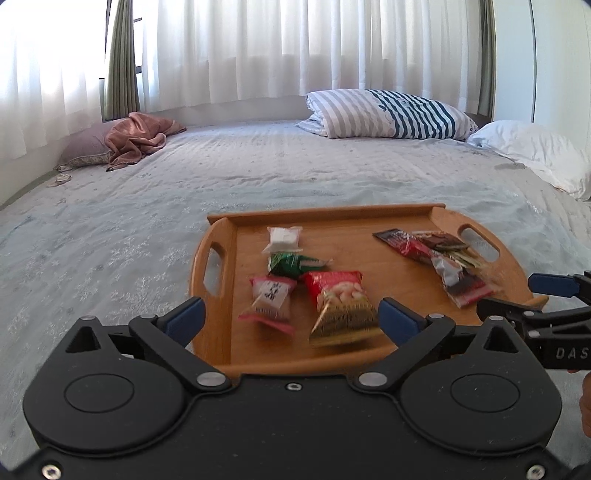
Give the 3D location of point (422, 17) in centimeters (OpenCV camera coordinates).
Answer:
(79.2, -133.5, 117.3)

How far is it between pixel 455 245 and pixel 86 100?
1.497 m

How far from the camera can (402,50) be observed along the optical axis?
1.305 meters

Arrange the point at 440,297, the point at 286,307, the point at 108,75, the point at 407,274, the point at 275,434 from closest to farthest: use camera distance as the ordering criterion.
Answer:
the point at 275,434, the point at 286,307, the point at 440,297, the point at 407,274, the point at 108,75

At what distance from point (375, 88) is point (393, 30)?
1.360 ft

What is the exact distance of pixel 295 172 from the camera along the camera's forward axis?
62.8 cm

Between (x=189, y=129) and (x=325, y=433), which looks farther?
(x=189, y=129)

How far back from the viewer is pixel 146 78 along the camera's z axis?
125.4 cm

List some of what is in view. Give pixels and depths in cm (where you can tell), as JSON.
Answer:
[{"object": "striped pillow", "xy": [388, 114], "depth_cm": 108.7}, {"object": "pink blanket", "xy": [136, 140], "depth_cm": 86.1}, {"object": "bed", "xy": [258, 177], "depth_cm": 59.6}, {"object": "white pillow", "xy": [535, 154]}, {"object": "wooden tray", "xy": [406, 295], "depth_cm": 25.8}]

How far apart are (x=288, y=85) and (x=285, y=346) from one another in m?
1.512

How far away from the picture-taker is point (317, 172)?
619 mm

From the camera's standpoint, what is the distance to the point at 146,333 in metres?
0.079

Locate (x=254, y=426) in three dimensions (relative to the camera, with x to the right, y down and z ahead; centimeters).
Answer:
(-0.8, 3.9, 4.5)

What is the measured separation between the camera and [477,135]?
3.532 feet

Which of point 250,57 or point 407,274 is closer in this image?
point 407,274

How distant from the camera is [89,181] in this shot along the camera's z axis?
66.7 cm

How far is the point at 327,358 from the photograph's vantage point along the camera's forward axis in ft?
0.584

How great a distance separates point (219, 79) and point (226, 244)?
139.9 cm
